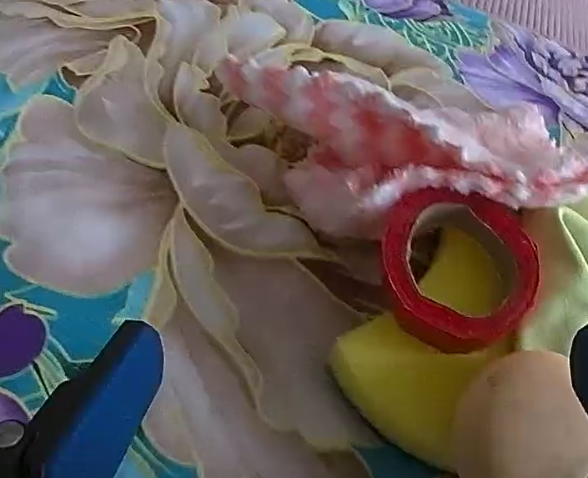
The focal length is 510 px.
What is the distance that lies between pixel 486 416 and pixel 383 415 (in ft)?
0.113

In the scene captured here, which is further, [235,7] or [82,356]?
[235,7]

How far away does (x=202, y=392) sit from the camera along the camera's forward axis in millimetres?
175

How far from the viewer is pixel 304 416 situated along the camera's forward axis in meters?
0.174

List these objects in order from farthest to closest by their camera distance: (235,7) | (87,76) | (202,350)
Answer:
(235,7) > (87,76) > (202,350)

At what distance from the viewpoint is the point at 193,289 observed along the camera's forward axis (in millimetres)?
197

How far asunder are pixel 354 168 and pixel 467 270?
0.057 m

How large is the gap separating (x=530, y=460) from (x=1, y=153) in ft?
0.812

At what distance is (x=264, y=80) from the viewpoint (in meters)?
0.184

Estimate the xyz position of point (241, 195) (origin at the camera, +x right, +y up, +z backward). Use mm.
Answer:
(-23, 18, -219)

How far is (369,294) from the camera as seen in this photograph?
201 mm

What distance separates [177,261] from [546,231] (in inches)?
5.56

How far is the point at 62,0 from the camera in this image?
11.30 inches

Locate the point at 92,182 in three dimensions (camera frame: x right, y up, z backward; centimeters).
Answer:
(-9.0, 2.3, -21.3)

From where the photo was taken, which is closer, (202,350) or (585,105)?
(202,350)

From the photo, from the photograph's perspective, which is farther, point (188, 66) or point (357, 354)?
point (188, 66)

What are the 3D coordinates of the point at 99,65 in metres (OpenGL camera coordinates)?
(-0.108, 0.090, -0.253)

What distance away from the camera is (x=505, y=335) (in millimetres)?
155

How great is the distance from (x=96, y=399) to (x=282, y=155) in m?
0.167

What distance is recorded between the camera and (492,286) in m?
0.167

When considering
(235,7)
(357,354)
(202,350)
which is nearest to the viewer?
(357,354)

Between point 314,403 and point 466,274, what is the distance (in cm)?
7.0

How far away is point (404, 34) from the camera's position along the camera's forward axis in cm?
31.1
